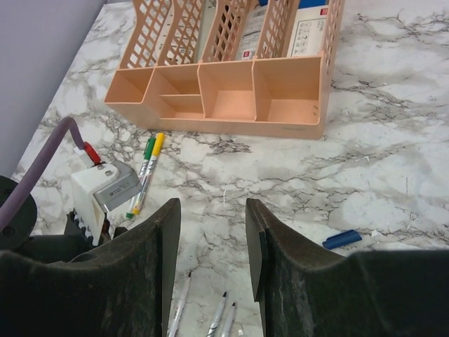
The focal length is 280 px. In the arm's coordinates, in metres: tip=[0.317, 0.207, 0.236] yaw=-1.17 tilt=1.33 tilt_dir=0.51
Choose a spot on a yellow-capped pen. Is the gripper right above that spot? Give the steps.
Yellow-capped pen: pixel (159, 137)
Spot straight below the gripper: (290, 253)
Error right in the picture ≈ -0.196 m
Error up in the picture ≈ 0.200 m
Picture right, in the arm's axes = (cos(yaw), sin(yaw)) = (cos(-1.17), sin(-1.17)) = (0.390, -0.921)
Picture up, in the arm's axes = (-sin(yaw), cos(yaw)) = (0.921, 0.390)
Move = error right × picture right + error up × picture up = -0.196 × (0.390, -0.921) + 0.200 × (0.921, 0.390) = (0.108, 0.259) m
Target = tip + move = (0.317, 0.207) + (0.108, 0.259) = (0.425, 0.466) m
Length of the move = √(0.108² + 0.259²) = 0.281 m
Lined up (within 0.02 m)? 0.281 ≥ 0.02, so no
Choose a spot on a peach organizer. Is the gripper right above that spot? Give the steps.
Peach organizer: pixel (271, 94)
Spot straight below the gripper: (290, 253)
Error right in the picture ≈ 0.002 m
Error up in the picture ≈ 0.220 m
Picture right, in the arm's axes = (cos(yaw), sin(yaw)) = (cos(-1.17), sin(-1.17)) = (0.390, -0.921)
Picture up, in the arm's axes = (-sin(yaw), cos(yaw)) = (0.921, 0.390)
Move = error right × picture right + error up × picture up = 0.002 × (0.390, -0.921) + 0.220 × (0.921, 0.390) = (0.203, 0.084) m
Target = tip + move = (0.317, 0.207) + (0.203, 0.084) = (0.520, 0.291) m
Length of the move = √(0.203² + 0.084²) = 0.220 m
Lined up (within 0.02 m)? 0.220 ≥ 0.02, so no
